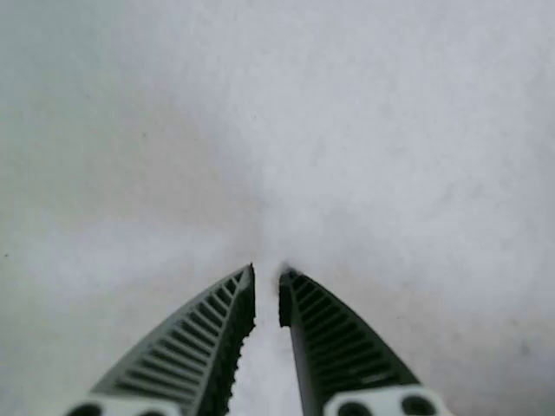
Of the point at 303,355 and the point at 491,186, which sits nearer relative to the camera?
the point at 303,355

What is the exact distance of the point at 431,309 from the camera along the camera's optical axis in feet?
0.506

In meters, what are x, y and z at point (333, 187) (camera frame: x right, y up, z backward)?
(0.021, 0.008, -0.147)

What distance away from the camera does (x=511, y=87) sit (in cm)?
14.4

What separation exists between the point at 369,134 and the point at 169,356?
0.331ft

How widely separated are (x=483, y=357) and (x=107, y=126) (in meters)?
0.169

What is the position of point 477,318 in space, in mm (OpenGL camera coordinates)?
(79, -43, -155)

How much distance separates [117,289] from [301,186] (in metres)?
0.080

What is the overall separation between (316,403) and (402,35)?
0.406ft

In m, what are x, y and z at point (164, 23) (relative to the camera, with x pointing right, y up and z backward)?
(-0.040, 0.065, -0.138)

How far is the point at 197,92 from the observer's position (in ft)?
0.462

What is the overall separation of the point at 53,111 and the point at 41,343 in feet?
0.288

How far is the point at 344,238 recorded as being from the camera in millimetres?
149

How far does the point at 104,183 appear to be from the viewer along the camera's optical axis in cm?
14.4

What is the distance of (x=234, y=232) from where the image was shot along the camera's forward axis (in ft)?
0.485

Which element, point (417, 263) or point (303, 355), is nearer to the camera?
point (303, 355)

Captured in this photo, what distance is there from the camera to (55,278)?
14.8cm

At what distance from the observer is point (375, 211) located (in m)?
0.148

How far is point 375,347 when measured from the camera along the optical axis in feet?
0.307

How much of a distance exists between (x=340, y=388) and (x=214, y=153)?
9.1cm

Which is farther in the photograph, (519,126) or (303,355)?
(519,126)
